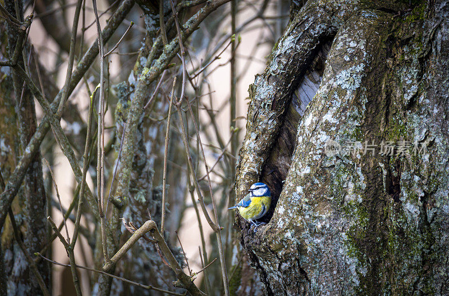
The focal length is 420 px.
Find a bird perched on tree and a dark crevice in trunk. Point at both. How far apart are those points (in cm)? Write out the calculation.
Bird perched on tree: at (255, 204), depth ≈ 82.7 cm
Dark crevice in trunk: at (290, 127), depth ≈ 90.2 cm
Difference across the image ≈ 17.2 cm
Depth difference = 90.2 - 82.7 = 7.5 cm
Total distance = √(difference across the image² + depth difference²) = √(17.2² + 7.5²) = 18.8 cm
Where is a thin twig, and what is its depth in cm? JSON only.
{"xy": [84, 167], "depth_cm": 81.2}
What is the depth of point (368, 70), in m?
0.785
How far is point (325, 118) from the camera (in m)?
0.795
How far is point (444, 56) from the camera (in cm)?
73.6
